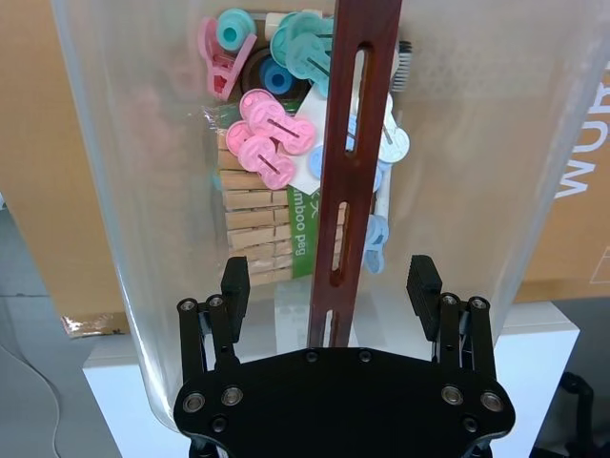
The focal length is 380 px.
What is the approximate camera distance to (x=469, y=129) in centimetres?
30.1

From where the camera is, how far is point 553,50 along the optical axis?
0.912 feet

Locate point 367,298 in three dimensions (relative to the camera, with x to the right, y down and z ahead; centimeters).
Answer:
(6.1, 6.6, 35.6)

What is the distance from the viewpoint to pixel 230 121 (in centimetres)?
26.1

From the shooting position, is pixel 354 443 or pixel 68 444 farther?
pixel 68 444

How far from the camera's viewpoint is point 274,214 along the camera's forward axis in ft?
0.966

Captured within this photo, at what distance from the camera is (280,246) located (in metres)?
0.307

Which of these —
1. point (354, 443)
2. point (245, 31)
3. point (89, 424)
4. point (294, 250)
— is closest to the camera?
point (354, 443)

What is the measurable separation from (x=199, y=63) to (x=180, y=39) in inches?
0.72

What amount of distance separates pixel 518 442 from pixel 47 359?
1.125 metres

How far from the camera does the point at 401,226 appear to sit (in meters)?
0.341

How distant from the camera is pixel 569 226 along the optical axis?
36.2 centimetres

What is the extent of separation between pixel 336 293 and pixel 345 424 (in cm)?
6.7

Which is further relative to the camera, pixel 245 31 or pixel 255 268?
pixel 255 268

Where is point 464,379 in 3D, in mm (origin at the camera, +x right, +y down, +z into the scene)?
(49, 46, 113)

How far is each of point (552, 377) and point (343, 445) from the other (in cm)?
42.9

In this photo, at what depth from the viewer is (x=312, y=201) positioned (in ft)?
0.963

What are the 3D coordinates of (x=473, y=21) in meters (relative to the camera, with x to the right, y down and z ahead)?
(0.121, -0.148, 0.265)

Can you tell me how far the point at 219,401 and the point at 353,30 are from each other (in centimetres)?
11.7

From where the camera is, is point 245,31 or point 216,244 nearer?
point 245,31

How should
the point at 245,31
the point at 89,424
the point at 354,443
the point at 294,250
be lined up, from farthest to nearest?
the point at 89,424
the point at 294,250
the point at 245,31
the point at 354,443

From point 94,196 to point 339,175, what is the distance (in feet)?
0.862

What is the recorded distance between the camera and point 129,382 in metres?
0.376
